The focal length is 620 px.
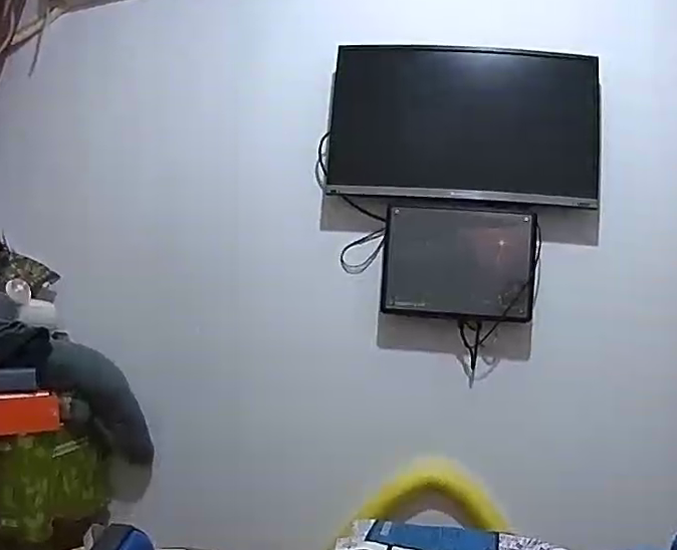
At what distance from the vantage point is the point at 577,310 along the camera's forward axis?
1.57 metres

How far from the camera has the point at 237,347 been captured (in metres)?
1.75

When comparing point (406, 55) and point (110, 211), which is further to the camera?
point (110, 211)

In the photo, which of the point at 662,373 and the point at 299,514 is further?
the point at 299,514

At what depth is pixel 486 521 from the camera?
1.57m

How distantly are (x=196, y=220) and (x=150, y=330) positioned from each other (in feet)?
1.17

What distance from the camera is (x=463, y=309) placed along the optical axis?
1558 mm

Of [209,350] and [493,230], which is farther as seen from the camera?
[209,350]

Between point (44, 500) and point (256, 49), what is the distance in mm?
1415

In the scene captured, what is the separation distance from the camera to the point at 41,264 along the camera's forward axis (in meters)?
1.89

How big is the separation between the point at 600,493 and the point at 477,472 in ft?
1.17

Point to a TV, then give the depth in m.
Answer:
(467, 125), 1.590 m

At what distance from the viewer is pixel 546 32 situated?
1625 millimetres

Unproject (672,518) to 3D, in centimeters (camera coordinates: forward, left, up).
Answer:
(147.6, -94.9, -68.1)

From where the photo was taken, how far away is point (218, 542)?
1739mm

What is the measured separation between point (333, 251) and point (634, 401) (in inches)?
36.59

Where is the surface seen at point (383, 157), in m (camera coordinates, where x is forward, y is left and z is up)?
(1.630, -0.115, 0.317)

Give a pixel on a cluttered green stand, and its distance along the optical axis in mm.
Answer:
[20,472], 1378 mm

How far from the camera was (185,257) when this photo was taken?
1.80 meters
